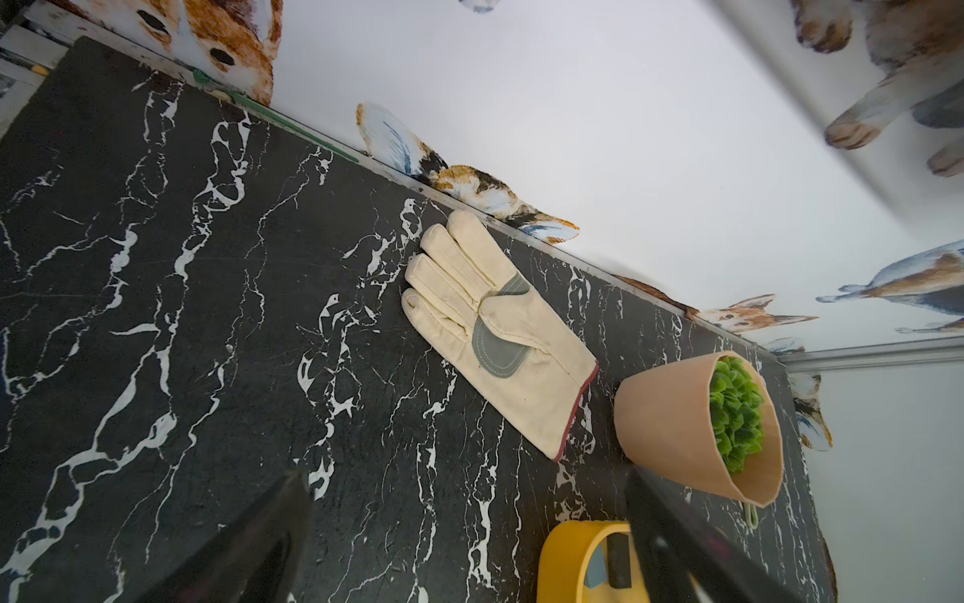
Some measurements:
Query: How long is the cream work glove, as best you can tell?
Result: 24.3 centimetres
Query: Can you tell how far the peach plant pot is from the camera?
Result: 35.3 centimetres
